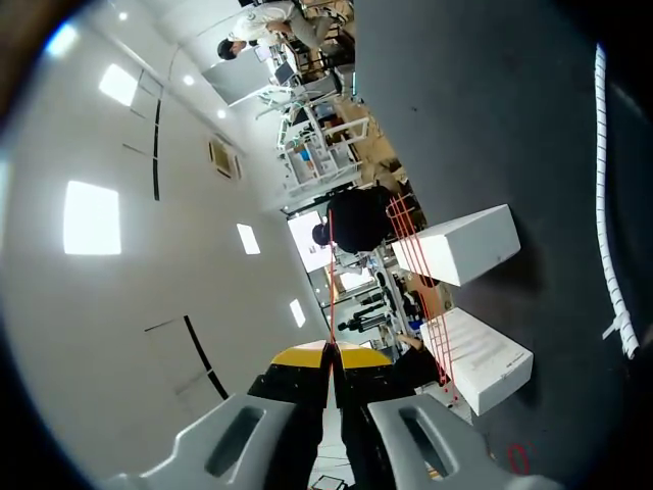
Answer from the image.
Tell me whether point x=262, y=96 is closer to the camera than point x=254, y=282. Answer yes or no.
yes
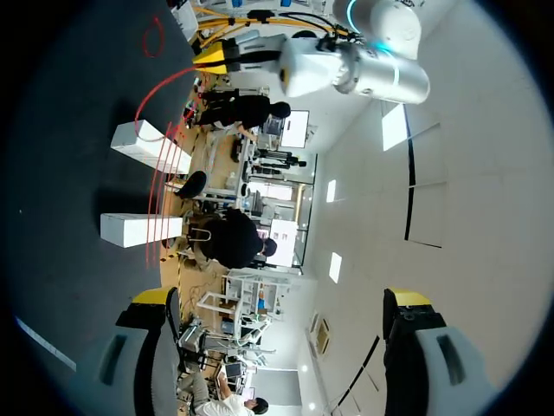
Tell me whether point x=242, y=185 is closer to the camera than point x=292, y=210. Answer yes or no.
yes
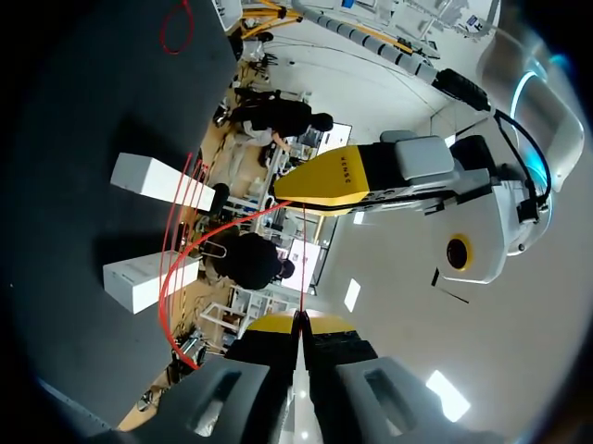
Tell me whether point x=276, y=185 is closer to the camera than point x=291, y=266. Answer yes or no.
yes
